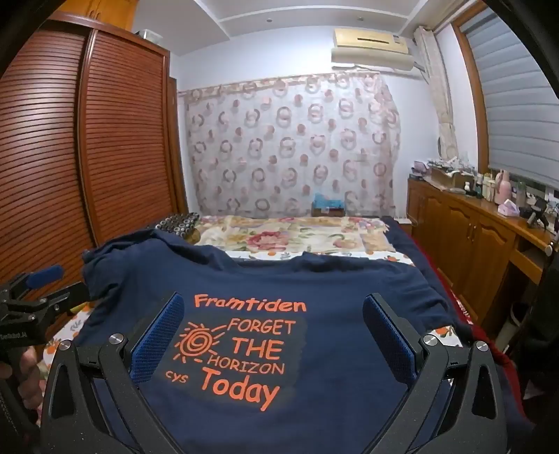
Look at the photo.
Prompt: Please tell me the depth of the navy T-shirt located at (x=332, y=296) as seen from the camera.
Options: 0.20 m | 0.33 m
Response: 0.33 m

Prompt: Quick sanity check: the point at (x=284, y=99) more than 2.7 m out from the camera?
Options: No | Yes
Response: No

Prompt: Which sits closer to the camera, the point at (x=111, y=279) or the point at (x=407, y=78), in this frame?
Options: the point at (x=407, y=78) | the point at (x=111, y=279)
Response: the point at (x=111, y=279)

